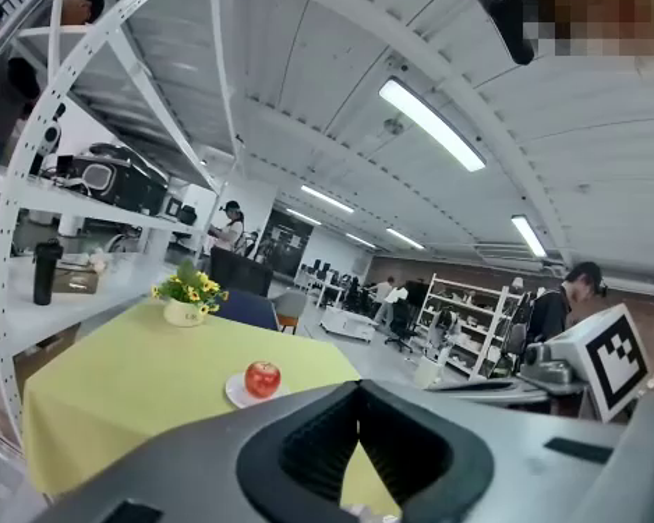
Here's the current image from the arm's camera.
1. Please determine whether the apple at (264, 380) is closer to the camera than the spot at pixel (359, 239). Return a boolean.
true
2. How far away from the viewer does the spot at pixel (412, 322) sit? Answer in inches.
approx. 180.7 in
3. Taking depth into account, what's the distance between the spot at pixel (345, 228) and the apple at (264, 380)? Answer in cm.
approx. 502.3 cm
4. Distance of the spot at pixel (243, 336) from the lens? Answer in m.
approx. 0.711 m
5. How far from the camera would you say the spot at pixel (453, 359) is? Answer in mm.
approx. 3678 mm
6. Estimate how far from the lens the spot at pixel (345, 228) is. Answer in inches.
approx. 207.4 in
